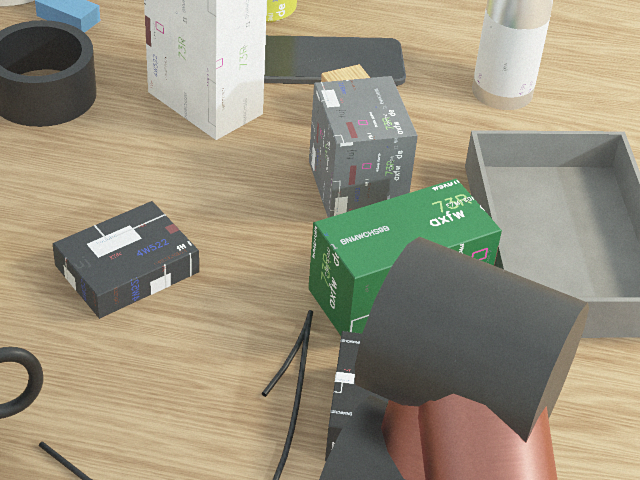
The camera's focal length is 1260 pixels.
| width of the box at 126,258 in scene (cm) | 9.4 |
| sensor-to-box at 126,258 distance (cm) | 96.6 |
